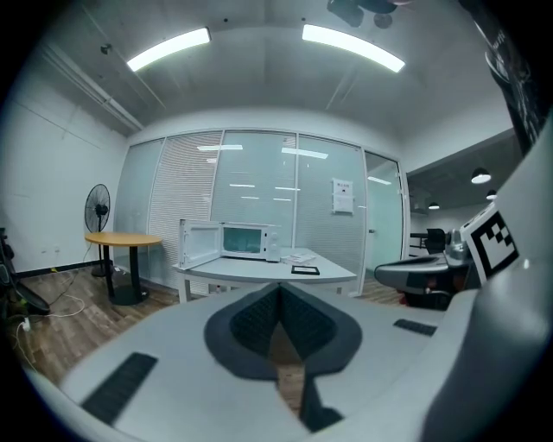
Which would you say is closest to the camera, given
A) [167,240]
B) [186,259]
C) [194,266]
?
[186,259]

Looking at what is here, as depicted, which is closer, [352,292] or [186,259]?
[186,259]

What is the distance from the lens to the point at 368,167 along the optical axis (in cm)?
184.3

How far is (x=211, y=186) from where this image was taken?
5.208 feet

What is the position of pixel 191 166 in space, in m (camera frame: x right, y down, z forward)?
(-1.229, -0.777, 1.587)

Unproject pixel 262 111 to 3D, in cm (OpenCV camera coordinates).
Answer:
(-24.1, -171.3, 169.4)

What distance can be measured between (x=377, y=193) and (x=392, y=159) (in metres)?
0.833

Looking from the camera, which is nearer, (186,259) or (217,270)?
(186,259)

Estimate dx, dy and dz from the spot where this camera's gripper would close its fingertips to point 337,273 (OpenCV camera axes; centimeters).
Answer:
(32.9, 24.5, 55.8)

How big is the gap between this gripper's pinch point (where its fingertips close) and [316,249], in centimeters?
162.8

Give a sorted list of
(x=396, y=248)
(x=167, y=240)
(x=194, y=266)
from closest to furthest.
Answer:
1. (x=194, y=266)
2. (x=167, y=240)
3. (x=396, y=248)

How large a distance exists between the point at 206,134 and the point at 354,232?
2.618m

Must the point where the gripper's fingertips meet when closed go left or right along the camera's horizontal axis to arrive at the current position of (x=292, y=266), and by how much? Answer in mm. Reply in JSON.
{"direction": "right", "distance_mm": 82}

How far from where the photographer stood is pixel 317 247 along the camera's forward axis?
1.629 meters

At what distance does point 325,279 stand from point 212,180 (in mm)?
1687

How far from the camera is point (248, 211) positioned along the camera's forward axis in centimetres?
159.7

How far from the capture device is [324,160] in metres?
1.702

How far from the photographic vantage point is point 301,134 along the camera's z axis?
1.689m

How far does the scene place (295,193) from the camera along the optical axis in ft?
5.395

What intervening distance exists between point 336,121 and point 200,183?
2352 millimetres

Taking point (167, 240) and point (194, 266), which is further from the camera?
point (167, 240)

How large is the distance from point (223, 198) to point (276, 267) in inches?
47.67

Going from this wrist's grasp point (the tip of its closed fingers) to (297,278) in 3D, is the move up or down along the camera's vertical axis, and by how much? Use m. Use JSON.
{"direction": "down", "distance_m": 0.229}

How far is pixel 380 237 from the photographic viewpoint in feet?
6.069

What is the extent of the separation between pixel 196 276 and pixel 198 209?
4.074 ft

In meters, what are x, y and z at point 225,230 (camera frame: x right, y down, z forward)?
(-0.378, 0.076, 0.899)

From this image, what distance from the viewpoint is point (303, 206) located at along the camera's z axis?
164.2cm
